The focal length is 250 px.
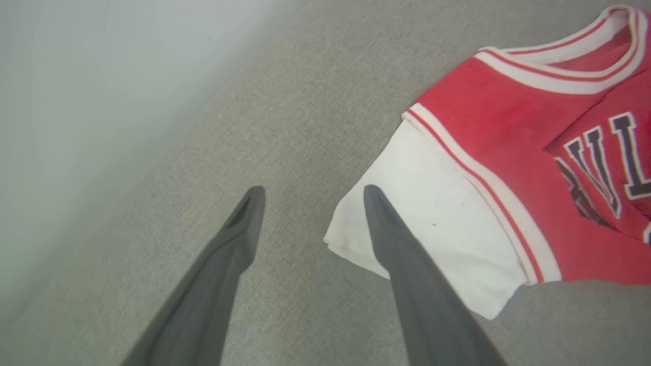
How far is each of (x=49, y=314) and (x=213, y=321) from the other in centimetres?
31.1

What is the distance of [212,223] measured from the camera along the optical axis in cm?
22.0

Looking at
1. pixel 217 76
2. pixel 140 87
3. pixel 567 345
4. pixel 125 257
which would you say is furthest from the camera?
pixel 217 76

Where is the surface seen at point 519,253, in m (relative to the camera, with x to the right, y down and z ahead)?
(0.136, 0.054, 0.166)

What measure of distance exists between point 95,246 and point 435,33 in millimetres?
401

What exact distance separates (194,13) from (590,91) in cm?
42.7

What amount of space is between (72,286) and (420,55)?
1.343 ft

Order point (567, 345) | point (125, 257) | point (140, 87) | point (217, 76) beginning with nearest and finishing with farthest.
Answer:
point (567, 345)
point (125, 257)
point (140, 87)
point (217, 76)

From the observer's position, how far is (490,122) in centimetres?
19.7

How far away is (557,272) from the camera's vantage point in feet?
0.52

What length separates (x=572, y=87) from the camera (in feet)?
0.62

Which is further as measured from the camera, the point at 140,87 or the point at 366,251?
the point at 140,87

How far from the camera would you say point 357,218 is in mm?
200

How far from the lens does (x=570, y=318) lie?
168mm

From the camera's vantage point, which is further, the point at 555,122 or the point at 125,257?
the point at 125,257

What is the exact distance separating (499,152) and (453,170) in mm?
36

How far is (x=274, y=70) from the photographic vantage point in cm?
26.5

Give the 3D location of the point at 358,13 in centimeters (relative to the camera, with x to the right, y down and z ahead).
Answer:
(3.9, -17.9, 26.9)

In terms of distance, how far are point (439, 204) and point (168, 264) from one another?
23.6 cm

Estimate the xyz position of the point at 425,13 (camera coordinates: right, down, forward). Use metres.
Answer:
(0.108, -0.169, 0.252)

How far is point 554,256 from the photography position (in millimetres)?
158

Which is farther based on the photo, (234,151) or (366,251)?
(234,151)

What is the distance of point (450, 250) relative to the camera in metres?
0.18
